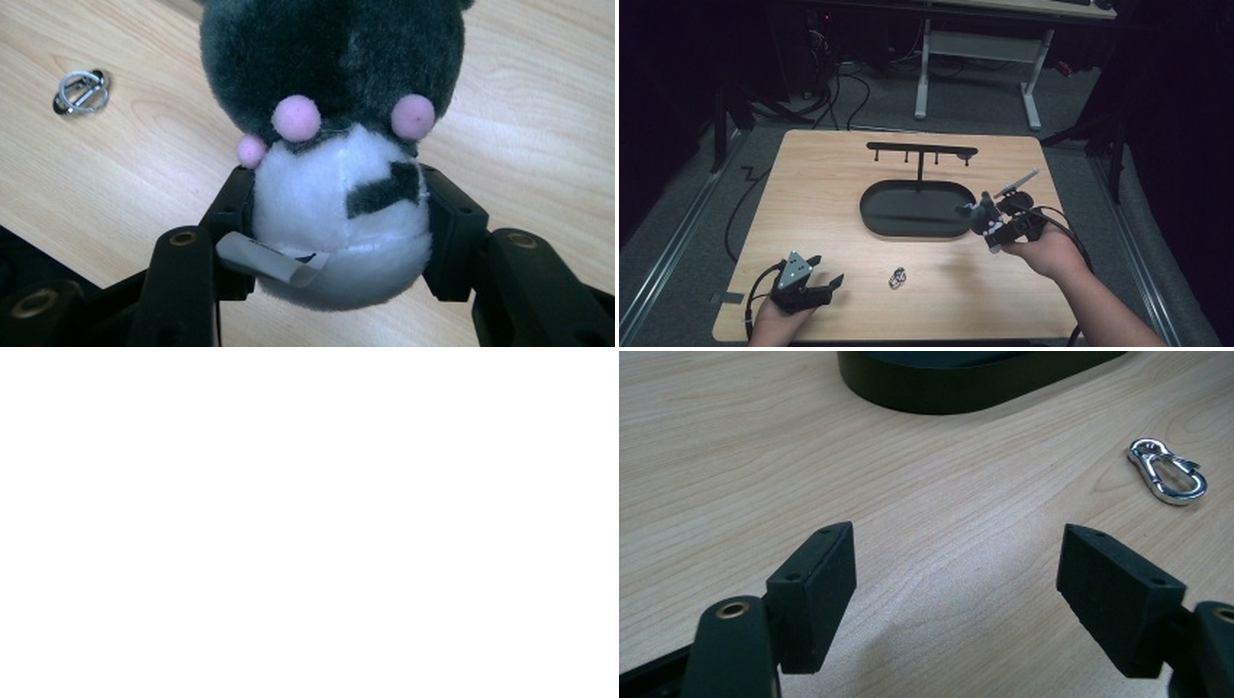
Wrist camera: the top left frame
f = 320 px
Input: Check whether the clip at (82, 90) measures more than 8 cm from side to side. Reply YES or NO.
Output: NO.
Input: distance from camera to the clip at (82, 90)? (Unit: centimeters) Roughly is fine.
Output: 24
